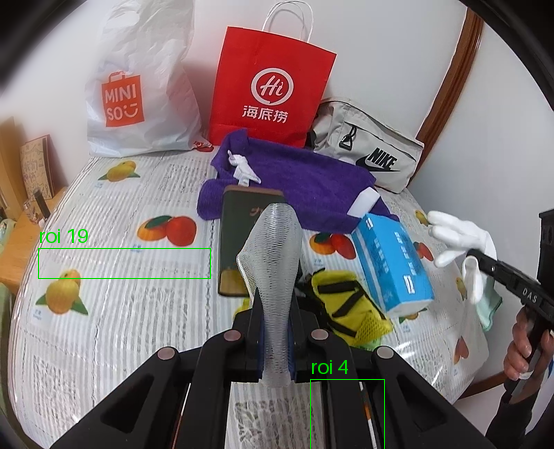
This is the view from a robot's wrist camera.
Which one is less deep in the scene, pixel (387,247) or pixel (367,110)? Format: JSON {"value": "pixel (387,247)"}
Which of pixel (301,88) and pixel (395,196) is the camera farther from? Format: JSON {"value": "pixel (395,196)"}
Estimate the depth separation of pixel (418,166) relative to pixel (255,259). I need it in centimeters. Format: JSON {"value_cm": 52.9}
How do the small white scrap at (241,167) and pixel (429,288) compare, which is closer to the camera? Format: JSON {"value": "pixel (429,288)"}
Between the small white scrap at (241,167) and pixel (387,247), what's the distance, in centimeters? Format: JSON {"value_cm": 27.1}
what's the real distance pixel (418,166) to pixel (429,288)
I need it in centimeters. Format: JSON {"value_cm": 64.7}
